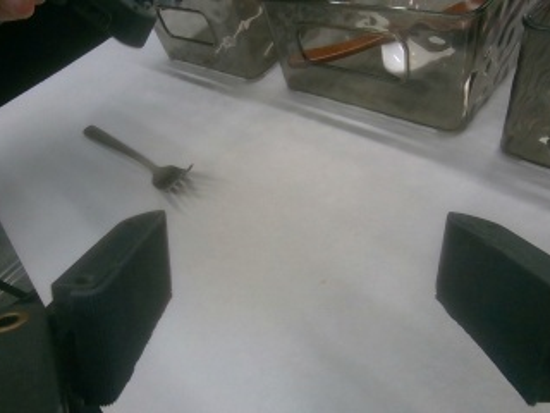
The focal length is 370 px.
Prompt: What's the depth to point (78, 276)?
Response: 0.066 metres, roughly.

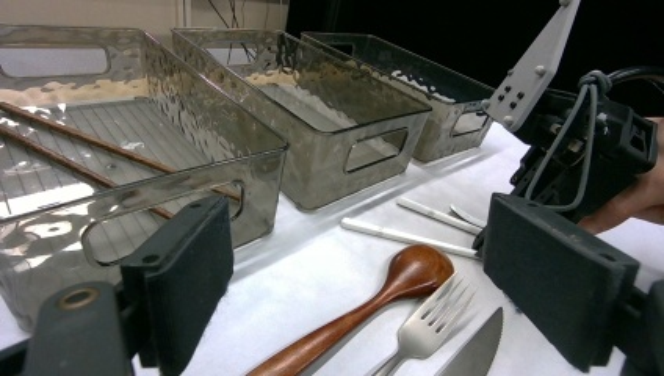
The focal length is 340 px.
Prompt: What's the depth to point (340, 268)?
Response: 0.244 metres, roughly.

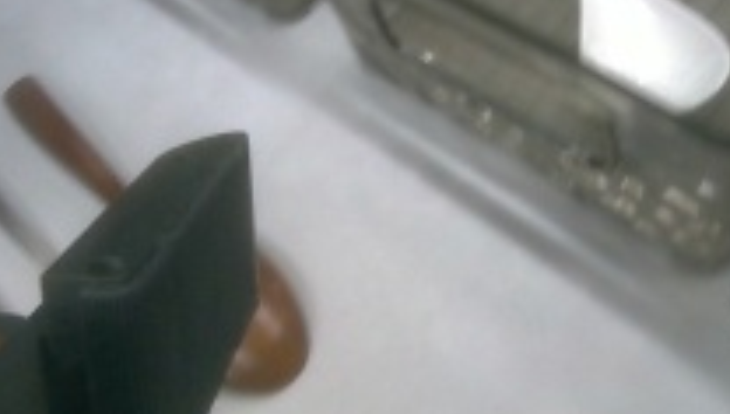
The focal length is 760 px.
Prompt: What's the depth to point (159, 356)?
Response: 0.072 metres, roughly.

